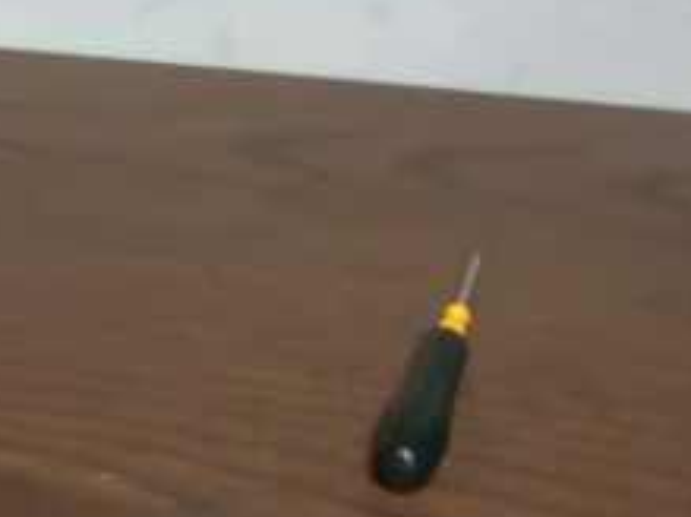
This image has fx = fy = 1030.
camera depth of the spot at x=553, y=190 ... 536 millimeters
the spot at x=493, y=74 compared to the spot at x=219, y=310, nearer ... The spot at x=219, y=310
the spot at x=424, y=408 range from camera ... 352 millimeters
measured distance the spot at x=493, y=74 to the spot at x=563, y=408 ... 288 millimeters
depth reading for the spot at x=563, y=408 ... 391 millimeters
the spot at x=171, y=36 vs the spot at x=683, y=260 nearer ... The spot at x=683, y=260
